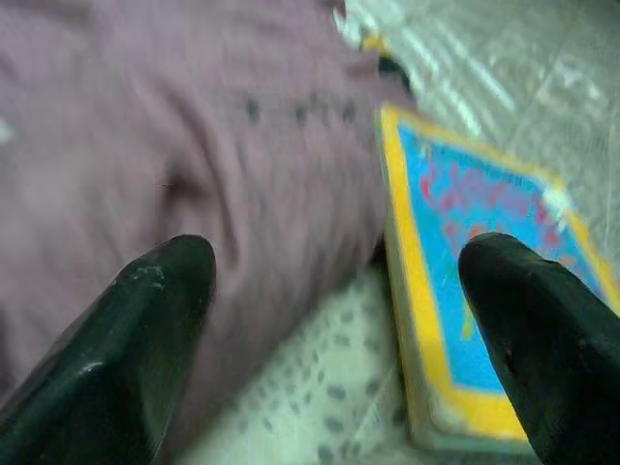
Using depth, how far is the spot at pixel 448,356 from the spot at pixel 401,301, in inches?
about 1.1 inches
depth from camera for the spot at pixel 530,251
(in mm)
about 83 millimetres
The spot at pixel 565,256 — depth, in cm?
about 22.4 centimetres
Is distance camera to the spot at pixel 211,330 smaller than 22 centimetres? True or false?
true
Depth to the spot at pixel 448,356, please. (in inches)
about 5.9 inches
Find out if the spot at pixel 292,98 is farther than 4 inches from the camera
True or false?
true
